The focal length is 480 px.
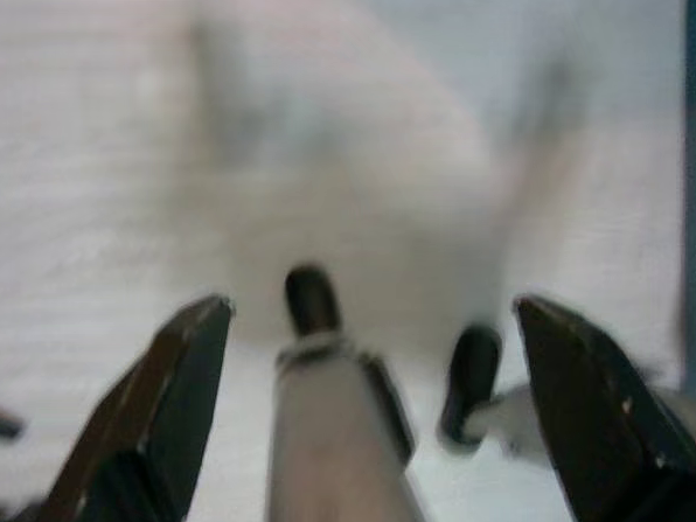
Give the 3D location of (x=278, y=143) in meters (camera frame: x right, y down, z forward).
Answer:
(-0.093, -0.158, 0.637)

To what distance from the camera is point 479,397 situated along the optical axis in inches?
24.33

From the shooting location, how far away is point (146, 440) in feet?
0.22

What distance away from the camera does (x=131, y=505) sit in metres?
0.07

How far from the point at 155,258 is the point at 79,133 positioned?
188 mm

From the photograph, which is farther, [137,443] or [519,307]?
[519,307]

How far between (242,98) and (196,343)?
602mm

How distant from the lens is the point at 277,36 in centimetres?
63.4

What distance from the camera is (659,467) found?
0.07 metres

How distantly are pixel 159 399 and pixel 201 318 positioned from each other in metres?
0.02

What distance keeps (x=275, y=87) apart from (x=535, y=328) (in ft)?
1.98

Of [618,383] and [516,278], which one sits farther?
[516,278]

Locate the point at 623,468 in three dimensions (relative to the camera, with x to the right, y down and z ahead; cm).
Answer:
(4.1, 3.1, 7.2)

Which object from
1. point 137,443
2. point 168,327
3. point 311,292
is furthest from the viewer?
point 311,292

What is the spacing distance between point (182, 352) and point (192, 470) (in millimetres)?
23

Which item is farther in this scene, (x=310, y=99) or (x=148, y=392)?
(x=310, y=99)

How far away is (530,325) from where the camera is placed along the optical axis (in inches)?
4.18

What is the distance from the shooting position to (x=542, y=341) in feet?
0.33

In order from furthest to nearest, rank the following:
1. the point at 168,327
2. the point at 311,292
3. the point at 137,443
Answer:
the point at 311,292 > the point at 168,327 > the point at 137,443

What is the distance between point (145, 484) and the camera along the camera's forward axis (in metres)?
0.07

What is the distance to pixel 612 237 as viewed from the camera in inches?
26.97

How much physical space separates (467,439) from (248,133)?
497mm

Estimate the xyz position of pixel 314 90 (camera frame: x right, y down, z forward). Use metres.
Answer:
(-0.045, -0.231, 0.643)
